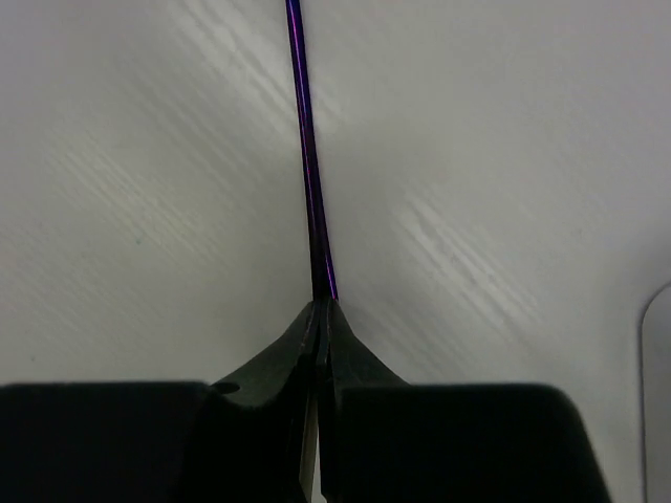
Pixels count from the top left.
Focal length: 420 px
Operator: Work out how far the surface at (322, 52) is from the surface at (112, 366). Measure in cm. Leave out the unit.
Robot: 14
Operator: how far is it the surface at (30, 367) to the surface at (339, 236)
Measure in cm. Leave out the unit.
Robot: 13
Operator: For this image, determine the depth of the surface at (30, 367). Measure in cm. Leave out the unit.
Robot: 16
